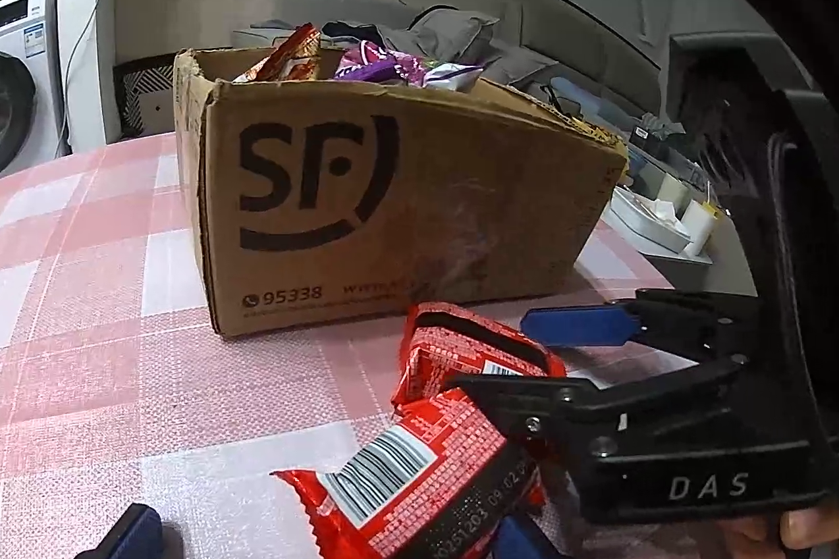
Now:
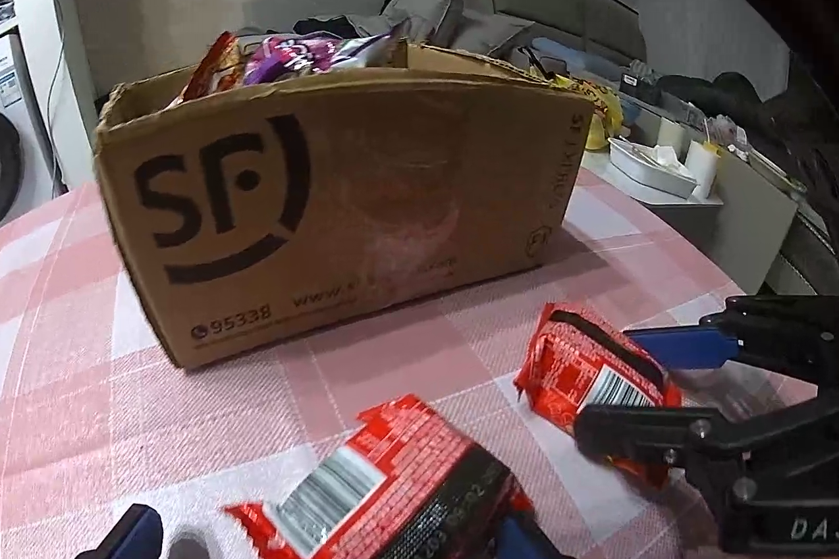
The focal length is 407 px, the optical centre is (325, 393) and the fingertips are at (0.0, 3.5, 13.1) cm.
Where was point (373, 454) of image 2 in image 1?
[426, 436]
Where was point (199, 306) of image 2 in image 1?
[258, 275]
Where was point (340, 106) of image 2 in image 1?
[430, 120]
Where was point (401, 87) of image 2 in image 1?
[482, 116]
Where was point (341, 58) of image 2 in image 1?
[434, 77]
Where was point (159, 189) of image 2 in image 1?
[262, 154]
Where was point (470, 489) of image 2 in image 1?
[507, 476]
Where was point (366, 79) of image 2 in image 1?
[456, 102]
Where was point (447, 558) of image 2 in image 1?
[484, 534]
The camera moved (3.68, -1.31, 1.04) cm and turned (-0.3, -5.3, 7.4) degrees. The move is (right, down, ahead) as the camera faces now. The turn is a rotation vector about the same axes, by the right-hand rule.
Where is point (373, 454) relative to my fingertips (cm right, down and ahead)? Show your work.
In image 1: (426, 436)
Lens distortion: small
With the camera's turn undone = (426, 436) rotated by (0.3, 5.3, -7.4) degrees = (472, 419)
Parallax in x = 472 - 373 = 99 px
Pixels from centre = 472 - 325 = 147 px
Depth = (focal length × move right - pixels from centre × move ahead) / parallax = (407 × 3.68 - 147 × 1.04) / 99 = (1497.76 - 152.88) / 99 = 1344.88 / 99 = 13.6 cm
Right of the camera = (x - centre x) × depth / focal length = (373 - 325) × 13.6 / 407 = 1.6 cm
Down from the camera = (y - centre y) × depth / focal length = (454 - 393) × 13.6 / 407 = 2.0 cm
From the fingertips = (right, down, depth) - fingertips = (1.6, 2.0, 13.6) - (0.0, 3.5, 13.1) = (1.6, -1.5, 0.5) cm
Between the fingers? maybe
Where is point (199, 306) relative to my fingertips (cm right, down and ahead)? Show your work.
In image 1: (258, 275)
Lens distortion: small
With the camera's turn undone = (258, 275) rotated by (0.3, 5.3, -7.4) degrees = (281, 281)
Parallax in x = 281 - 199 = 82 px
Pixels from centre = 281 - 325 = -44 px
Depth = (focal length × move right - pixels from centre × move ahead) / parallax = (407 × 3.68 - (-44) × 1.04) / 82 = (1497.76 - (-45.76)) / 82 = 1543.52 / 82 = 18.8 cm
Right of the camera ≈ -6.1 cm
Down from the camera ≈ -4.2 cm
From the fingertips = (right, down, depth) - fingertips = (-6.1, -4.2, 18.8) - (0.0, 3.5, 13.1) = (-6.1, -7.7, 5.7) cm
Between the fingers? no
